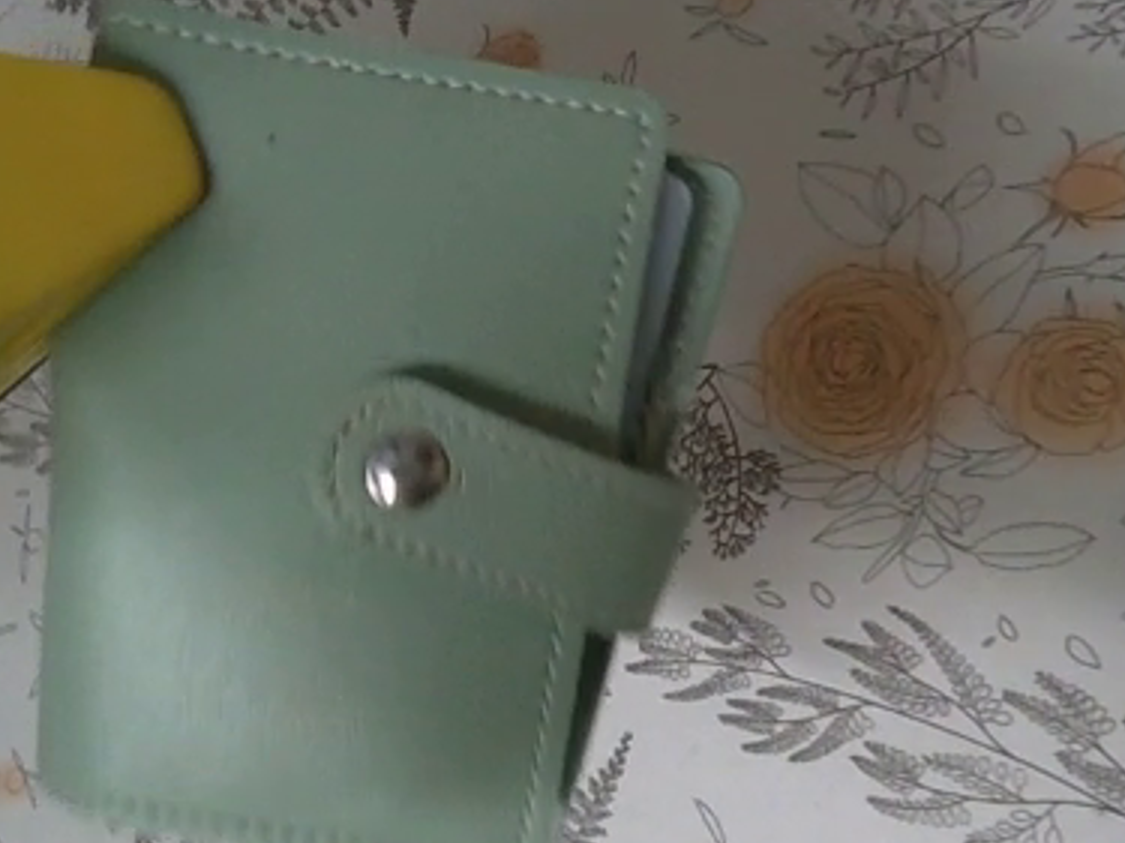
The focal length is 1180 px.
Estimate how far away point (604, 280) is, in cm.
14.3
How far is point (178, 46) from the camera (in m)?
0.14
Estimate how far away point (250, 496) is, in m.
0.15
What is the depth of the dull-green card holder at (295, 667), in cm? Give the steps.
Real size ≈ 8.2 cm
Edges: (54, 404), (691, 503)
Size in pixels = sqrt((691 - 54)^2 + (503 - 404)^2) = 645 px
Distance from the camera = focal length * real size / size in pixels = 1180 * 8.2 / 645 = 15.0 cm
